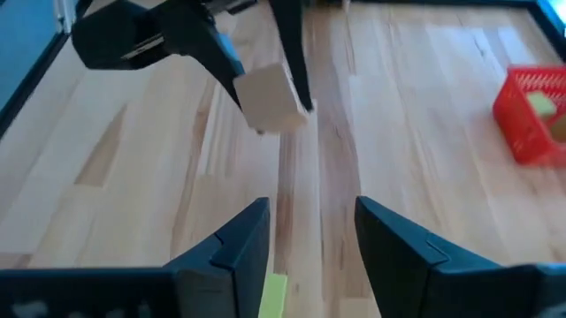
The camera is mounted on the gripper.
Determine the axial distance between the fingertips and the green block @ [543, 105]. About 22.9 cm.
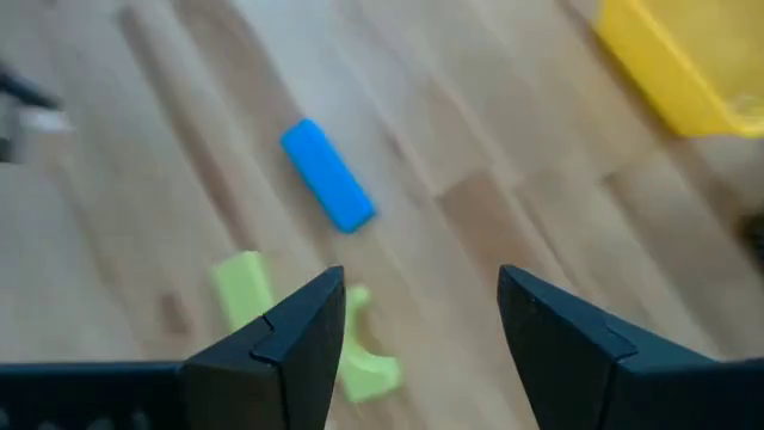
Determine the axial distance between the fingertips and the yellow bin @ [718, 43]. About 16.0 cm.
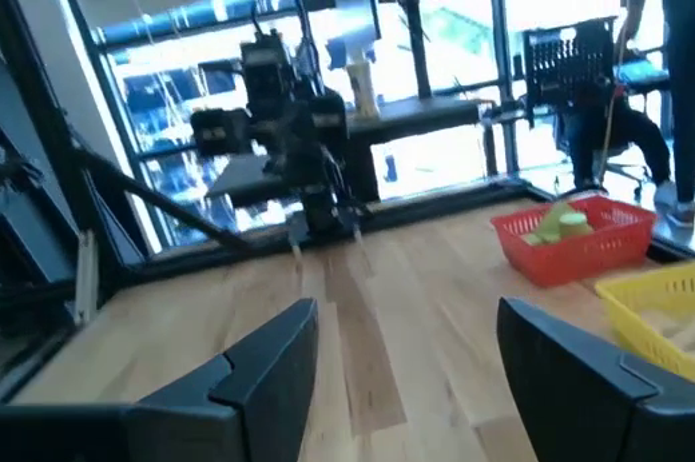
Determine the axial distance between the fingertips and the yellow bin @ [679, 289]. About 22.8 cm.
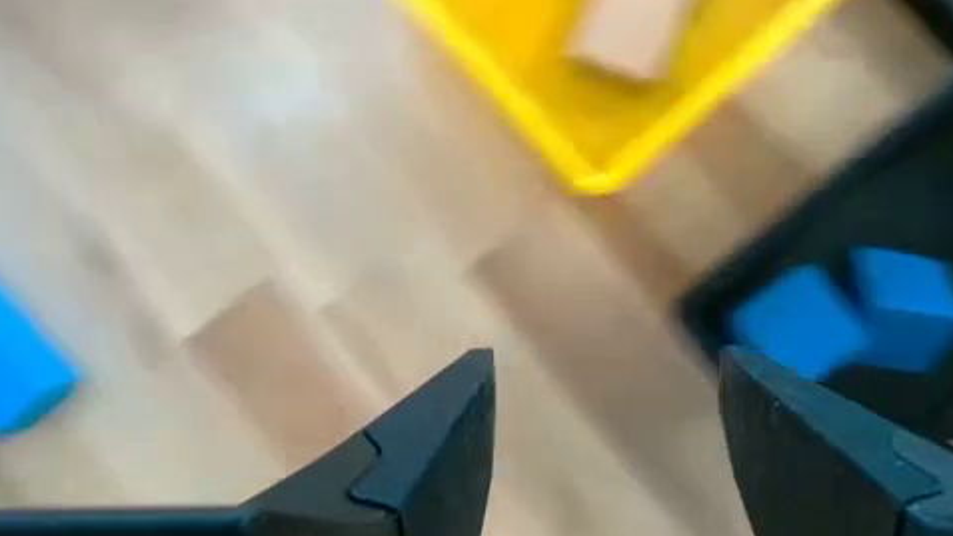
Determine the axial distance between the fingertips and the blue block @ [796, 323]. About 8.1 cm.
